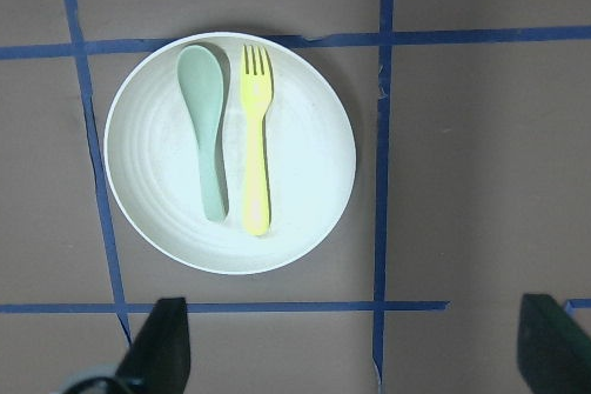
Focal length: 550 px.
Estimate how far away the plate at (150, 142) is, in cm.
43.6
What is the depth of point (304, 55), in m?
0.43
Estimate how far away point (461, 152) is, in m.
0.45
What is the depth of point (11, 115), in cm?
44.9
